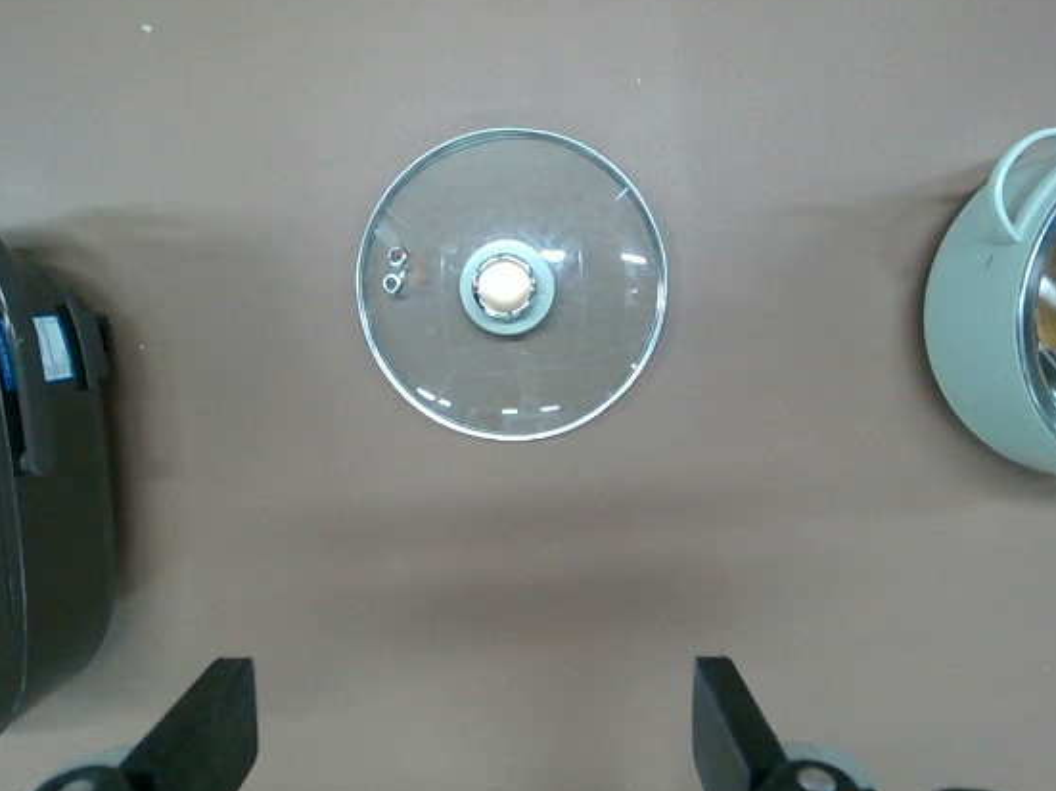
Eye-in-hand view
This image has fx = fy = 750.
[INFO] breadth of the lid at pixel (510, 274) (metres): 0.240
